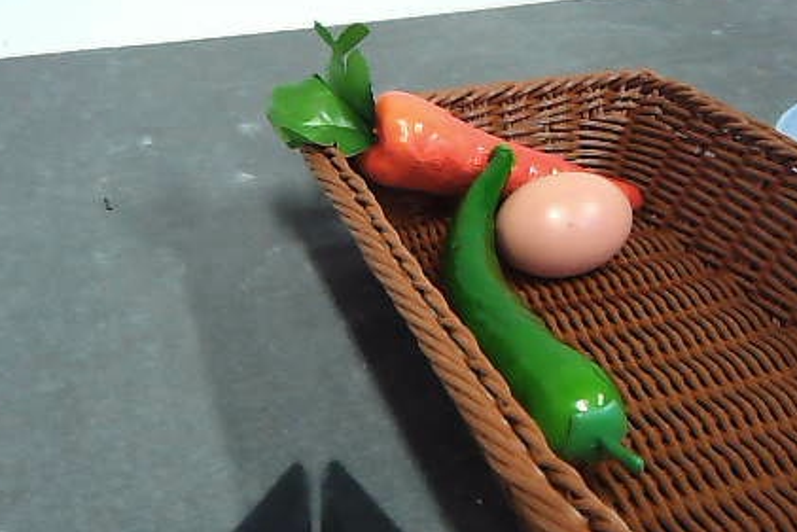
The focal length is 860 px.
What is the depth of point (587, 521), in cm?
19.5
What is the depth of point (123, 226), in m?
0.460
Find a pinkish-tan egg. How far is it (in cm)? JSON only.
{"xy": [561, 226], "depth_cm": 35.2}
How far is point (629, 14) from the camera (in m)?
0.753
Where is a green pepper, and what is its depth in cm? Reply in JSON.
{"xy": [570, 396], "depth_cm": 25.7}
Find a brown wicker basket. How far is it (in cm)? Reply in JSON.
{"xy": [746, 320], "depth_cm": 34.8}
